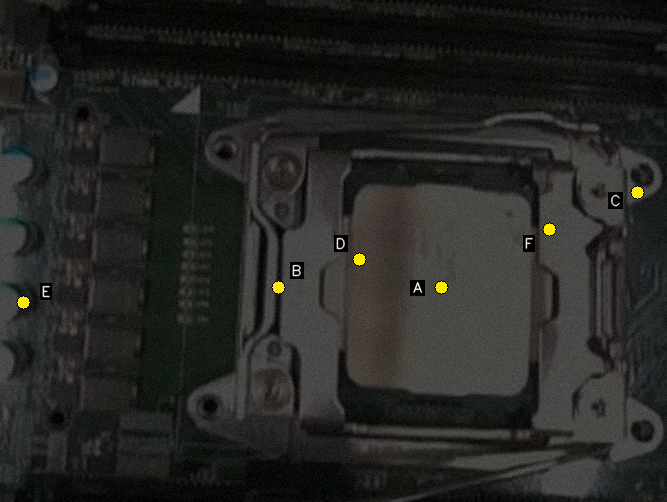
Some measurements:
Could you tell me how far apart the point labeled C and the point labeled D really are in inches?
2.6
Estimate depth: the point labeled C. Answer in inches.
8.1
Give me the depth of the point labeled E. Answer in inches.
7.2
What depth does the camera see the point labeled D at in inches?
7.5
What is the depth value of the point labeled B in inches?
7.5
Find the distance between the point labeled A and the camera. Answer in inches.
7.5
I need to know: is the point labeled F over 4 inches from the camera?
Yes
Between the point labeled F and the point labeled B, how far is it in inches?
2.4
